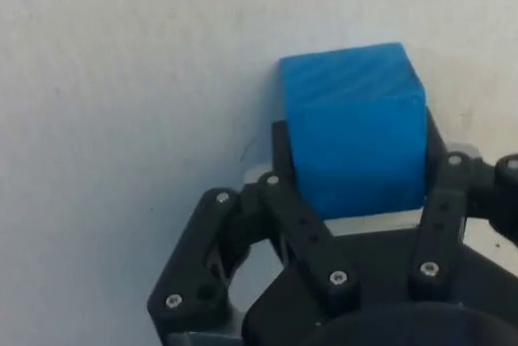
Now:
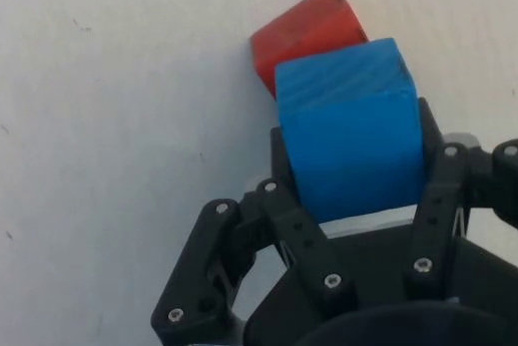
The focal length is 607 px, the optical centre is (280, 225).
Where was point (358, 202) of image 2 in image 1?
moved
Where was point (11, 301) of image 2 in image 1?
[155, 80]
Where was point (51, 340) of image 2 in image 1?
[182, 162]
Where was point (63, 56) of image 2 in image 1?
out of view
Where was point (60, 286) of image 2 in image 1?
[236, 77]
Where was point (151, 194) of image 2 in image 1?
out of view
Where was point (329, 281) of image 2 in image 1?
moved
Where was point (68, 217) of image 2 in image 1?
out of view
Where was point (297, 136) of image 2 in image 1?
moved
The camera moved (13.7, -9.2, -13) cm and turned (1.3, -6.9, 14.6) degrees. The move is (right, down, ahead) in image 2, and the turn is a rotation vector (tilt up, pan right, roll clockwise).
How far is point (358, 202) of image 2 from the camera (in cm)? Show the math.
Same point in image 1: it moved, so can't triangulate
Depth by eye ≈ 21.0 cm
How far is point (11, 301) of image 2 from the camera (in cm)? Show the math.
Same point in image 1: (155, 80)
Lens distortion: small
Corrected for the turn = (155, 80) rotated by (-1.3, 6.9, -14.6) degrees = (200, 123)
Parallax in x = 200 - 11 = 189 px
Pixels from centre = 200 - 280 = -80 px
Depth = (focal length * move right - pixels from centre * move ahead) / parallax = (607 * 13.7 - (-80) * (-13)) / 189 = (8315.9 - 1040) / 189 = 7275.9 / 189 = 38.5 cm
